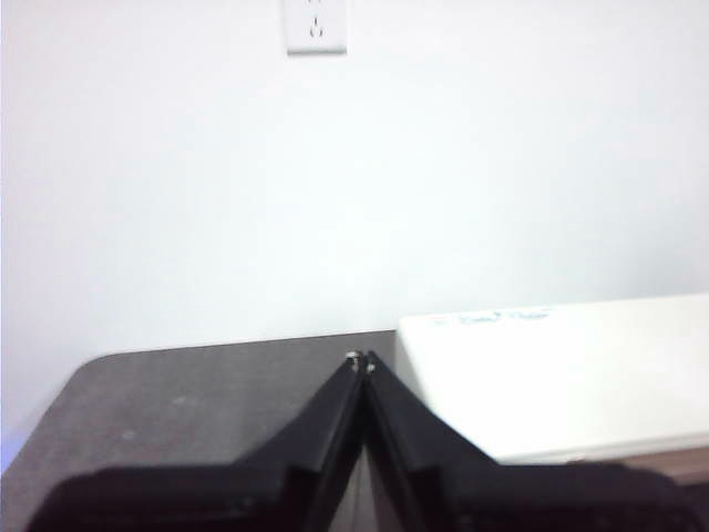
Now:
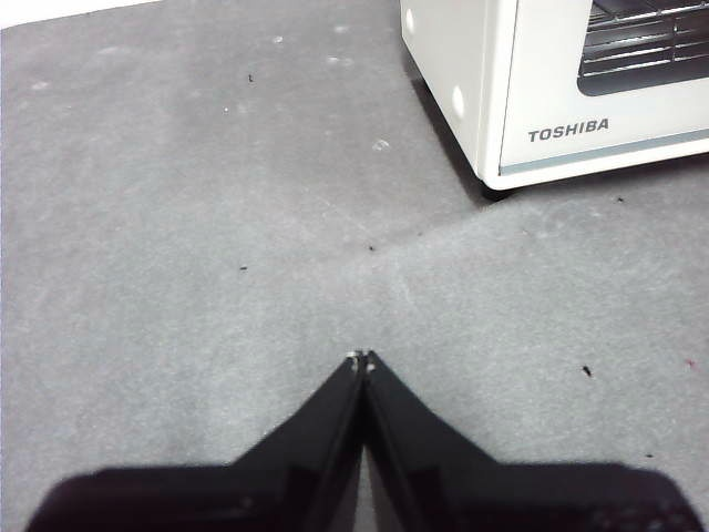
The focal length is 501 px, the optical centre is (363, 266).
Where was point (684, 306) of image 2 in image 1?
out of view
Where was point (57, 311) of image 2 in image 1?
out of view
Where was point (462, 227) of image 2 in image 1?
out of view
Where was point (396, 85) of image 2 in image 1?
hidden
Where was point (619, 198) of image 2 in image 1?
out of view
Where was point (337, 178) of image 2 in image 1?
out of view
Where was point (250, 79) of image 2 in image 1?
hidden
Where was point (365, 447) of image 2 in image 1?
on the gripper
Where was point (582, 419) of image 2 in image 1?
out of view
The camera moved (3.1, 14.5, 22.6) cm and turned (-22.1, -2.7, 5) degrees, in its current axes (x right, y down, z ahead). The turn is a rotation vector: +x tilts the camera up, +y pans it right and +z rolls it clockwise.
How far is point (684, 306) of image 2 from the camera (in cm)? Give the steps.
In image 1: out of view, so can't triangulate
Depth ≈ 23.8 cm
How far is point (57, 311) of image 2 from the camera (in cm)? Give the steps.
In image 1: out of view, so can't triangulate
Depth ≈ 27.3 cm
